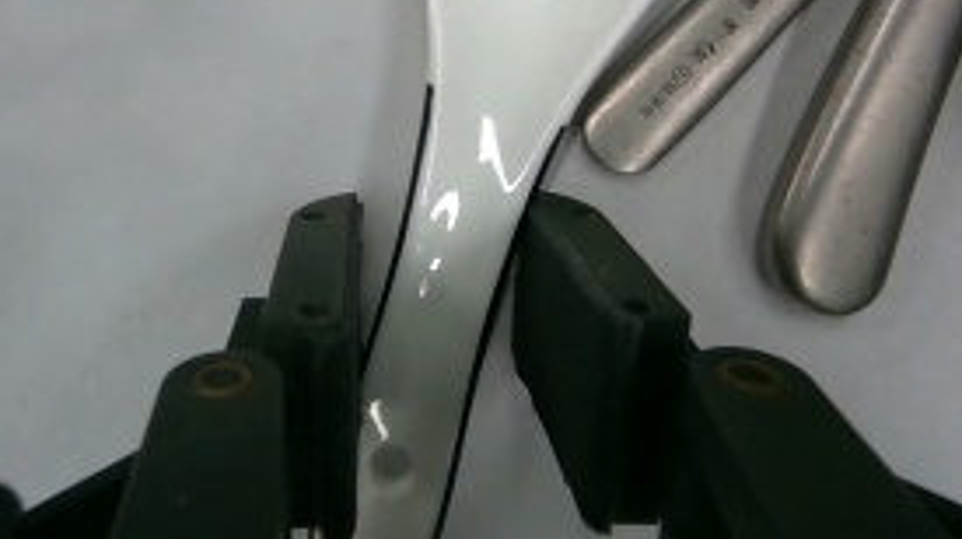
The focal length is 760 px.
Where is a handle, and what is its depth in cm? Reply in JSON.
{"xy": [848, 176], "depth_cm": 10.7}
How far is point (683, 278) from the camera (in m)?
0.112
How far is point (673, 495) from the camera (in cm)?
7.0
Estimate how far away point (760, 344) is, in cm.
11.1
